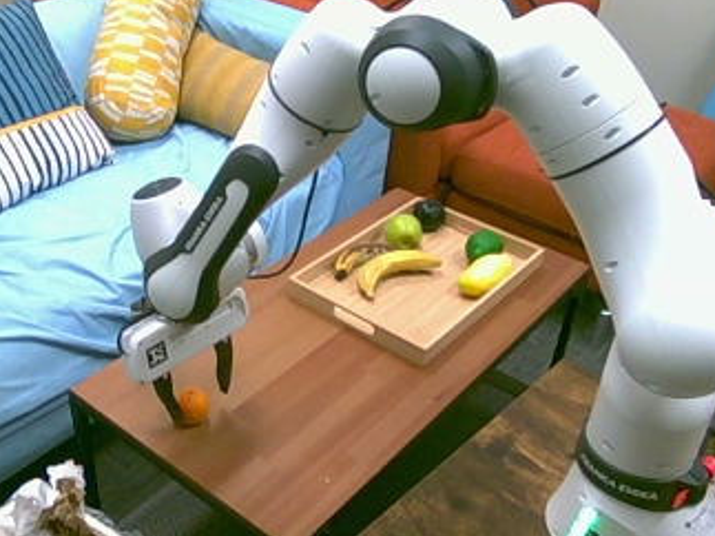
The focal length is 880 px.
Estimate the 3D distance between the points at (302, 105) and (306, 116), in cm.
1.4
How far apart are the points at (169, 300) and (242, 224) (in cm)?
13.7
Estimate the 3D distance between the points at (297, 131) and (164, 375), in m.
0.44
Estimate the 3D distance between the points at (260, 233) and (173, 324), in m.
0.18
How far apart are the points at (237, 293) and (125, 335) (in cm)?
17.7
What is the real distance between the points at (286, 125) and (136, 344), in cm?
38.7
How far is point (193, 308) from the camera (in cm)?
102.2
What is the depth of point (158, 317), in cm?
117.7
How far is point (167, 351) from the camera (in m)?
1.19
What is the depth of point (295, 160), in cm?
92.9
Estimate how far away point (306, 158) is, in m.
0.93
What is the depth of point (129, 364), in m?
1.17
